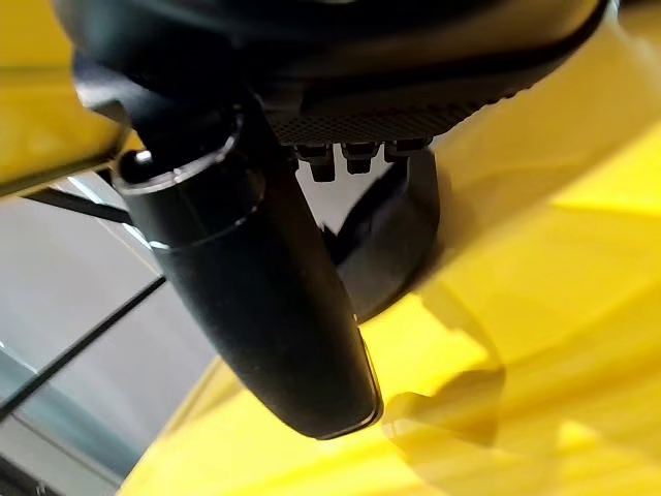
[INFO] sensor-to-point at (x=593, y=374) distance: 9.1 centimetres
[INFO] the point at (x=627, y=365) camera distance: 8.6 centimetres
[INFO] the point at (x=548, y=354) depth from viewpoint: 10.5 centimetres
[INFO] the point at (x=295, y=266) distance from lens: 6.0 centimetres
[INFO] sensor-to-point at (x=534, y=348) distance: 11.0 centimetres
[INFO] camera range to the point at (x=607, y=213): 12.8 centimetres
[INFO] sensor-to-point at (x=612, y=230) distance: 12.0 centimetres
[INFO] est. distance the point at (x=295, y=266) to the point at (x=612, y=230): 13.2 centimetres
